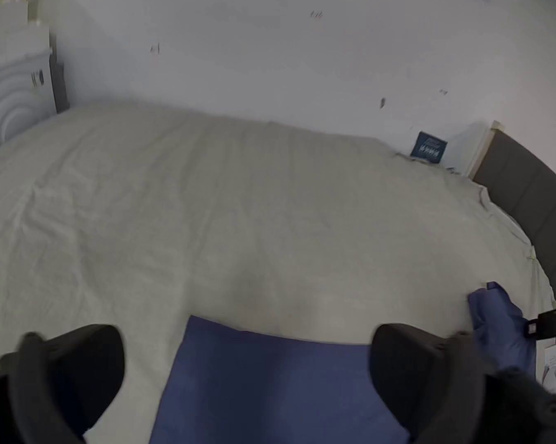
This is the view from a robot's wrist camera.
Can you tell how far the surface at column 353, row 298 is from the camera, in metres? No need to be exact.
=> Roughly 0.32 metres from the viewpoint.
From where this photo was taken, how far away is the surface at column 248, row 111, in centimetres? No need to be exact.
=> Depth: 90 centimetres.
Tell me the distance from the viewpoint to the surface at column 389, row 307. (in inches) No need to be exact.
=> Estimated at 12 inches.
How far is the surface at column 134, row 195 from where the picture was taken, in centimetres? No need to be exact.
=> About 37 centimetres from the camera.
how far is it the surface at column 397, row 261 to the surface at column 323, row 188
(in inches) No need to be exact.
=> Estimated: 9 inches.
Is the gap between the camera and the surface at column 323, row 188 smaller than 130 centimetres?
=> yes
